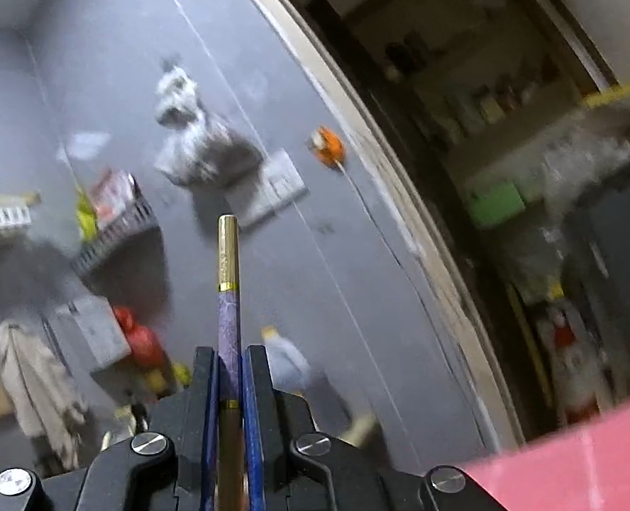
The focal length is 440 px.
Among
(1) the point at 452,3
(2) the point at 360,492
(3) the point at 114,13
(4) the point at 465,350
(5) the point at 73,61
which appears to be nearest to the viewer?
(2) the point at 360,492

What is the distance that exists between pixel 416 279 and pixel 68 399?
75.3cm

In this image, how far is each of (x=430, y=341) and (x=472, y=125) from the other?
1.421 metres

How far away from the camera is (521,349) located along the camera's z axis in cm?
144.0

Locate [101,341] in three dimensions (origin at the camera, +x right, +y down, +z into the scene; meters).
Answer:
(-0.488, 0.204, 0.911)

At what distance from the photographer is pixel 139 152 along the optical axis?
1.003 m

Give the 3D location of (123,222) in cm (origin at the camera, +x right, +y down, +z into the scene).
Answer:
(-42.6, -7.5, 91.1)

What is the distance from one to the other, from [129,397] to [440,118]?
5.661 feet

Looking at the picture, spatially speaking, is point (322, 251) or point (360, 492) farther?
point (322, 251)

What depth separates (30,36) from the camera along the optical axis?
1162 millimetres

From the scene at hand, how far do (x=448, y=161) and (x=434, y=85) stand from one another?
1.192ft

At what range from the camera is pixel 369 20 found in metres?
1.965

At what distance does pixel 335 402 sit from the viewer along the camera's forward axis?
81.5cm

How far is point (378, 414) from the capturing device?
838 mm

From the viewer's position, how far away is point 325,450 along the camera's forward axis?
0.262 ft

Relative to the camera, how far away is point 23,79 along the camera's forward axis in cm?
110.5

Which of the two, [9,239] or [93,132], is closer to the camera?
[9,239]
